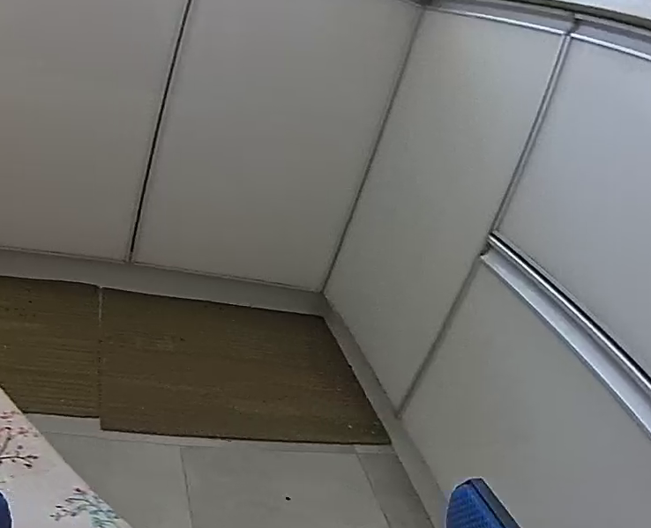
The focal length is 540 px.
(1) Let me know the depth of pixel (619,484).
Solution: 0.452 meters.
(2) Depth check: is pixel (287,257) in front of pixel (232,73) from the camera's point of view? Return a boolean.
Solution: false
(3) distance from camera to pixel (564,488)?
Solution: 0.514 meters, roughly.
